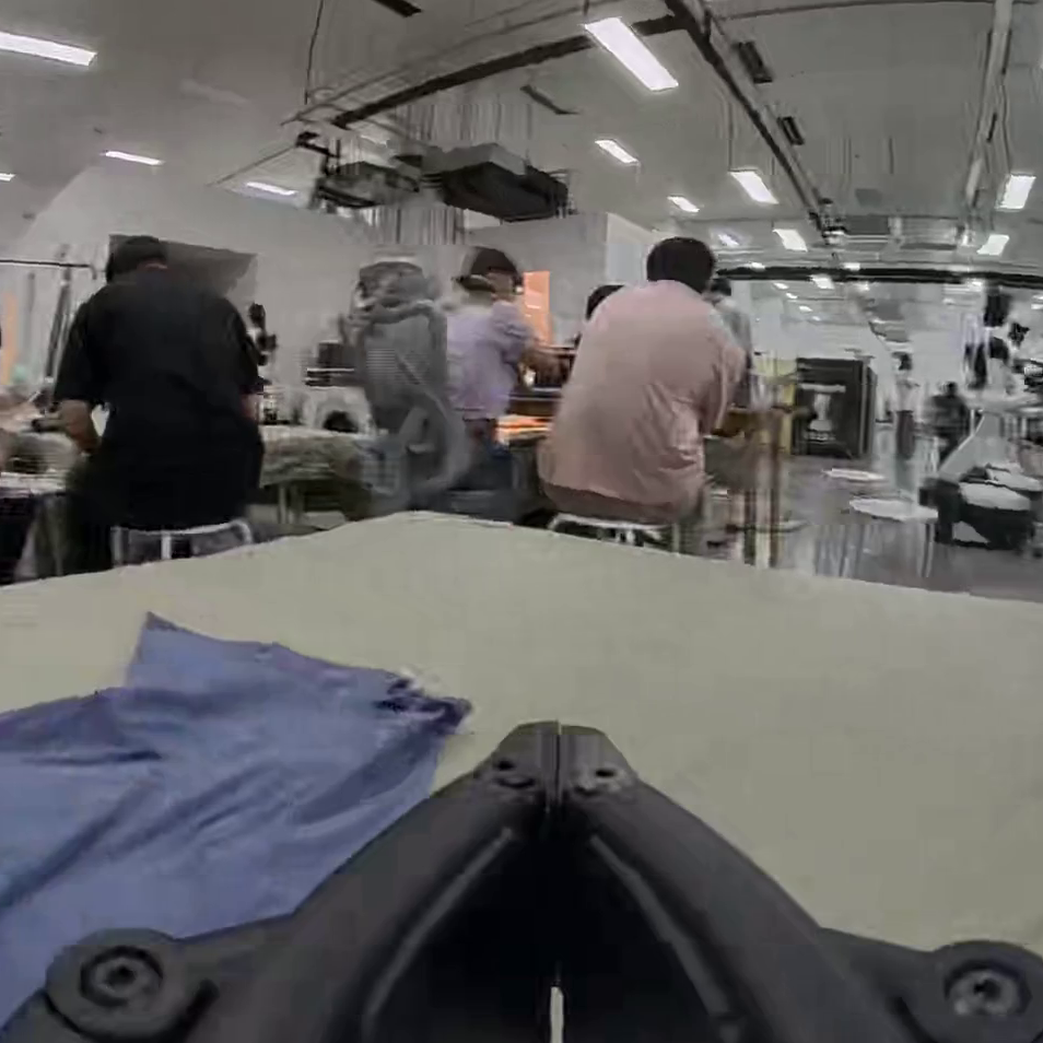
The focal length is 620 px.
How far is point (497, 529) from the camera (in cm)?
129.0
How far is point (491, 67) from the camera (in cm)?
476.0
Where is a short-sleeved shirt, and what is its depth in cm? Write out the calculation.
Pixel: (485, 335)
Endpoints: (490, 303), (490, 420)
Apparent size = 420 - 303 = 117 px
Actual size ~ 39.1 cm
Depth = focal length * actual size / apparent size = 620 * 39.1 / 117 = 207.2 cm
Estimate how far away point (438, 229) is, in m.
7.662
